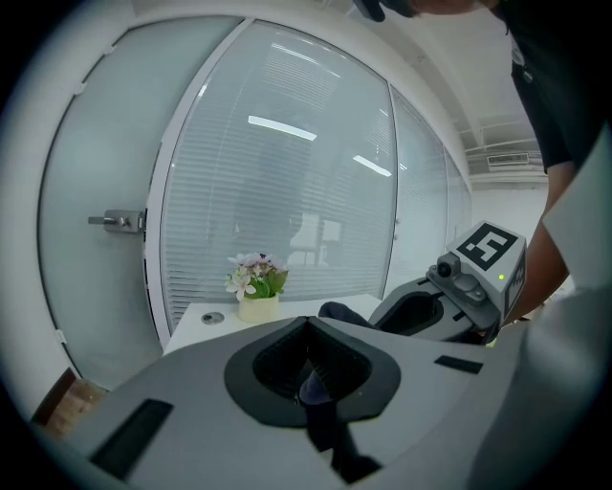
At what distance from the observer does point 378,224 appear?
711mm

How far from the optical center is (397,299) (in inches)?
5.95

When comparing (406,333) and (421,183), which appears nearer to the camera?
(406,333)

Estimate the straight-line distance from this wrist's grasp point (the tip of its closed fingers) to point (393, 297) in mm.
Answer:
110

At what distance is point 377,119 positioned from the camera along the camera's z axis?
649mm

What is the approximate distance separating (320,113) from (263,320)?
2.771 feet

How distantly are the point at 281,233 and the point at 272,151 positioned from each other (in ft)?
1.000

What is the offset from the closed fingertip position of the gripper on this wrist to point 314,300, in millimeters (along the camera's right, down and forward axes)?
(25, 171, 474)

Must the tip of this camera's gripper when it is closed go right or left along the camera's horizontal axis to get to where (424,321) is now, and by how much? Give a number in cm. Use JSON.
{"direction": "right", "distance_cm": 13.2}

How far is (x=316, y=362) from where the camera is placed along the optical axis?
0.085 metres

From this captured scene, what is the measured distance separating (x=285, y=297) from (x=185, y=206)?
480mm

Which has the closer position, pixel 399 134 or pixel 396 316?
pixel 396 316

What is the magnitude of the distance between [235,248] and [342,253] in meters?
0.441

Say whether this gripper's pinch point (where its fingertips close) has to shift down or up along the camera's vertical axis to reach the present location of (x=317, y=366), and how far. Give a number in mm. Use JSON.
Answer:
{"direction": "down", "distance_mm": 29}

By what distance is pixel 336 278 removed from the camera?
640 mm

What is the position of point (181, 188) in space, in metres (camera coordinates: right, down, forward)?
(-0.404, -0.189, 0.363)

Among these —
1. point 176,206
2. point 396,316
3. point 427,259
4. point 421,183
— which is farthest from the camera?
point 427,259

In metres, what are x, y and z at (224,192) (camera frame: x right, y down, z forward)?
(-0.271, -0.177, 0.425)

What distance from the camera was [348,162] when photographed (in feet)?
1.963

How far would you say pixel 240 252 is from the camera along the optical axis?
1.538 ft

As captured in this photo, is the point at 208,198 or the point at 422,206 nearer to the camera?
the point at 208,198

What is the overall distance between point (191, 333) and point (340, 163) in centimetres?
79.2

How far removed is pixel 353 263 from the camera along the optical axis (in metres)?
0.671

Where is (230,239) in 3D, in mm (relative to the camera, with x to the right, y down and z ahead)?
(-252, -23, 452)

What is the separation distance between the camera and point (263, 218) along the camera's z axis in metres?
0.488

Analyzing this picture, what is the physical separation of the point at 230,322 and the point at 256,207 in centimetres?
37.0

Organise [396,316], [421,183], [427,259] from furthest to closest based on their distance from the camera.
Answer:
[427,259], [421,183], [396,316]
